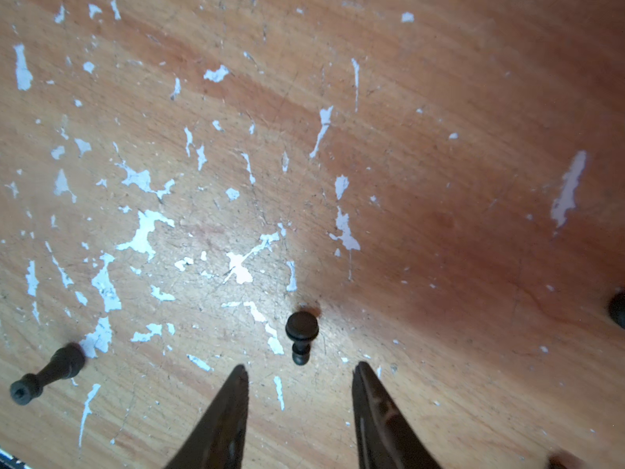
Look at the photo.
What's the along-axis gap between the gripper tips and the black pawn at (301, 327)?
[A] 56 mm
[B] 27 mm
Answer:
B
